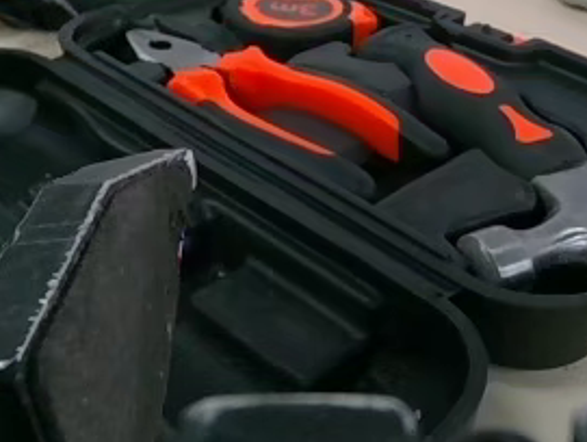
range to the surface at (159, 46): 14 inches
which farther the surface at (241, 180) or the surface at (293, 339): the surface at (241, 180)
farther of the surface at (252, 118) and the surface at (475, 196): the surface at (252, 118)
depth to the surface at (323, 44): 13 inches
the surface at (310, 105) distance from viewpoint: 12 inches
